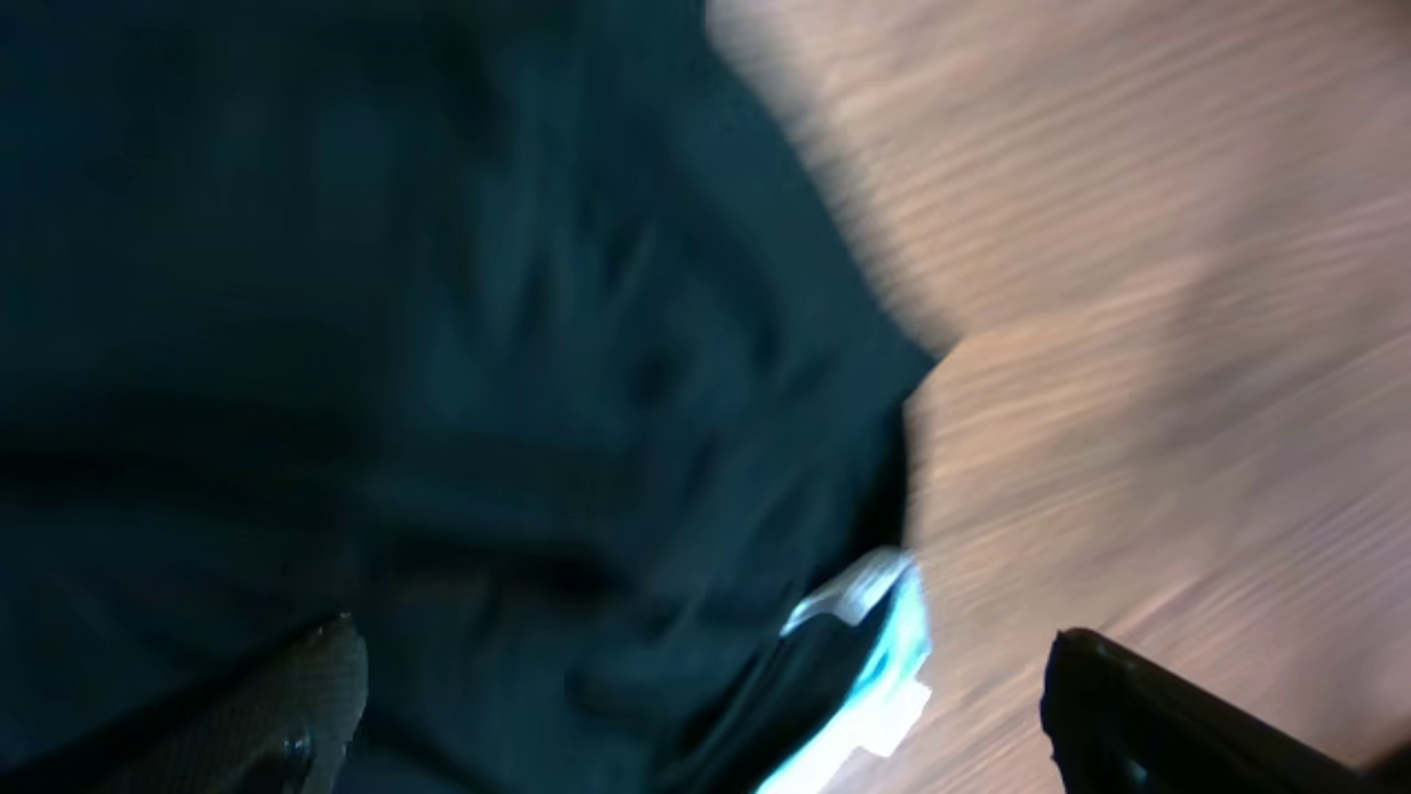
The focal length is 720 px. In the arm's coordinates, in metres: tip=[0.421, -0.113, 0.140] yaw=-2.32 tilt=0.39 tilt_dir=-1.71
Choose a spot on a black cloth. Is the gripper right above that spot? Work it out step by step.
Black cloth: pixel (464, 371)
Spot straight below the gripper: (558, 402)
Offset right in the picture: about -0.028 m
Offset up in the picture: about 0.012 m
Picture right, in the arm's axes = (cos(yaw), sin(yaw)) = (cos(-2.32), sin(-2.32)) = (-0.681, -0.732)
Picture up, in the arm's axes = (-sin(yaw), cos(yaw)) = (0.732, -0.681)
Move = offset right * picture right + offset up * picture up = -0.028 * (-0.681, -0.732) + 0.012 * (0.732, -0.681) = (0.028, 0.012) m
Target = tip + move = (0.421, -0.113) + (0.028, 0.012) = (0.449, -0.101) m
Length of the move = sqrt(0.028^2 + 0.012^2) = 0.030 m
Lined up (within 0.02 m)? 0.030 >= 0.02, so no
